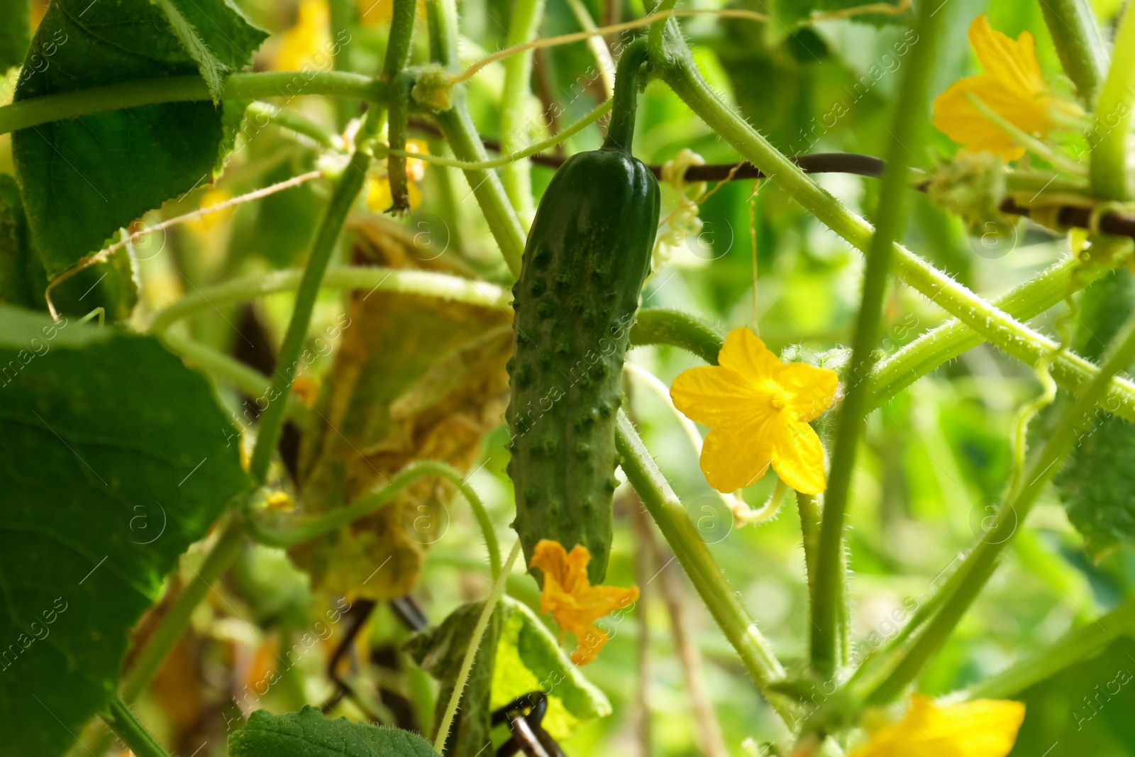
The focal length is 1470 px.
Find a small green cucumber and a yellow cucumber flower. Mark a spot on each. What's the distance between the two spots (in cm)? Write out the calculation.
Small green cucumber: pixel (579, 333), depth ≈ 32.4 cm
Yellow cucumber flower: pixel (757, 416), depth ≈ 34.1 cm
Gap in the image plane ≈ 4.5 cm
Depth gap = 34.1 - 32.4 = 1.7 cm
Total distance = √(gap in the image plane² + depth gap²) = √(4.5² + 1.7²) = 4.8 cm
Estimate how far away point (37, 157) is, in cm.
35.8
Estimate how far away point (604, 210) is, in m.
0.329
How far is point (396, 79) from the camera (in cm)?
36.0
